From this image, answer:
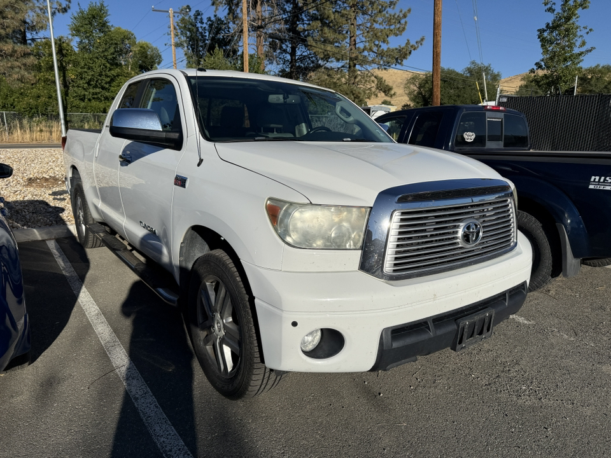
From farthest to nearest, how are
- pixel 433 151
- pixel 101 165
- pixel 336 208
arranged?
pixel 101 165, pixel 433 151, pixel 336 208

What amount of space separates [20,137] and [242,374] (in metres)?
31.7

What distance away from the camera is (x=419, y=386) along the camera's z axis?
3.00 meters

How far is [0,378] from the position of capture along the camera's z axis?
9.75 ft

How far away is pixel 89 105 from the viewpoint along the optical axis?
35250mm

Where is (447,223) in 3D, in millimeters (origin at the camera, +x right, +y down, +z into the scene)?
(723, -28, 2410)

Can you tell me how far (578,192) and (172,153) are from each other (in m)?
3.17

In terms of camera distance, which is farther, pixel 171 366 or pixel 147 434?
pixel 171 366

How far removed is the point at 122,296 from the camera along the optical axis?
4.41m

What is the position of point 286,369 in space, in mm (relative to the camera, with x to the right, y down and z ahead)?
(-93, 676, 2262)

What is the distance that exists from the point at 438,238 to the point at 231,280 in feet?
3.54

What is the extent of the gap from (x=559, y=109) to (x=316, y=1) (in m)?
22.5

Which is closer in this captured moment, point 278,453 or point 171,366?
point 278,453

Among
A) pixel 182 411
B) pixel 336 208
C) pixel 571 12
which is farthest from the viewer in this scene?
pixel 571 12

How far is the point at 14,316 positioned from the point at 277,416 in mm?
1508

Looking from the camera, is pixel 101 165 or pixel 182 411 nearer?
pixel 182 411

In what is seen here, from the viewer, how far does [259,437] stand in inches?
97.7

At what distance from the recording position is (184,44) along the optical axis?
40531 mm

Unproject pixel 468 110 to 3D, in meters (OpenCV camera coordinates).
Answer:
(1.99, -1.45, 5.76)

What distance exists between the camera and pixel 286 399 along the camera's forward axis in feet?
9.24

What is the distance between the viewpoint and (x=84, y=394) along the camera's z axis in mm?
2807

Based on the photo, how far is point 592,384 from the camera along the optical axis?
3051 millimetres

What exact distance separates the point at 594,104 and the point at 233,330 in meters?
15.4
